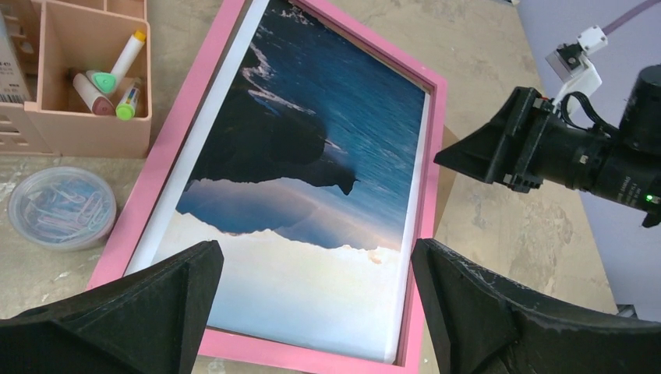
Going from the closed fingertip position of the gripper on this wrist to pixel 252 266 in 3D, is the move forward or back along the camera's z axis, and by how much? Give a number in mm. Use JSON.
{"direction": "forward", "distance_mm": 187}

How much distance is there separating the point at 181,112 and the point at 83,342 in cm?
29.7

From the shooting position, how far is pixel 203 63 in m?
0.352

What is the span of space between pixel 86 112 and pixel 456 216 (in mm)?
464

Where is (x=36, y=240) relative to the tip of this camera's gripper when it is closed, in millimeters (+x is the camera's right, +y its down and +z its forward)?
(-194, 9, 75)

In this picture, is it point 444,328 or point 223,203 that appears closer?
point 444,328

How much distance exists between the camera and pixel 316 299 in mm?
360

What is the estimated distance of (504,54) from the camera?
2.292ft

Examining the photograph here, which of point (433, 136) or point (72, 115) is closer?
point (72, 115)

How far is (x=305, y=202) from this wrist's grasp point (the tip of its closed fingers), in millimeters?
233

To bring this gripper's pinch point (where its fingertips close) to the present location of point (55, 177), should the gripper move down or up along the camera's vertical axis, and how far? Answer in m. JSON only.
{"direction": "up", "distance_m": 0.034}

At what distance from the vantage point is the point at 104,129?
0.242 meters

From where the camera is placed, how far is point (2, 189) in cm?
25.6

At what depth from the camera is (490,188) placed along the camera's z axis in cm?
56.3

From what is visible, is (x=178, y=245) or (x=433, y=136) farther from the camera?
(x=433, y=136)

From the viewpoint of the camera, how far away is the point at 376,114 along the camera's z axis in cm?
46.7

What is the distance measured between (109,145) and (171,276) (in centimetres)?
22.1

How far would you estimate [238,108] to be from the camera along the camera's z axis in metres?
0.365

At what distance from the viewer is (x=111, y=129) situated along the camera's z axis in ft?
0.798

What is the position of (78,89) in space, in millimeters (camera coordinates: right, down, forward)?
(-197, -77, 253)

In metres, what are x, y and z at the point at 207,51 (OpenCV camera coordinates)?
(-0.138, -0.150, 0.358)

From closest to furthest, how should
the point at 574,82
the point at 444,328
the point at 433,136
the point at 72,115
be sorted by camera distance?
the point at 444,328 → the point at 72,115 → the point at 574,82 → the point at 433,136

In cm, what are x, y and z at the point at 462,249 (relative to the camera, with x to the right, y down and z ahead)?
(18.8, 8.8, 49.4)

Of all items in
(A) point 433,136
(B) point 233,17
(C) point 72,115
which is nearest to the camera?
(C) point 72,115

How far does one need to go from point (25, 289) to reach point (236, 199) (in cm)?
17.4

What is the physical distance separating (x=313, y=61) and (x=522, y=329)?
41.8cm

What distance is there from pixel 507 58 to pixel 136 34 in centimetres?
69.8
